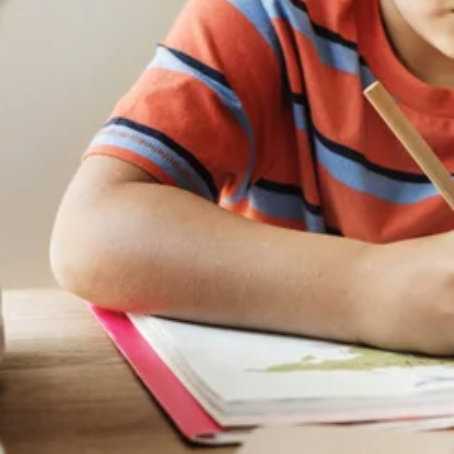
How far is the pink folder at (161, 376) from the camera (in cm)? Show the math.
Edge pixels: (92, 308), (238, 444)
Real size ~ 9.6 cm
Size in the image = sqrt((238 - 92)**2 + (444 - 308)**2) = 200 px
Focal length ~ 1210 px
Distance from the camera = focal length * real size / size in the image = 1210 * 9.6 / 200 = 58.1 cm
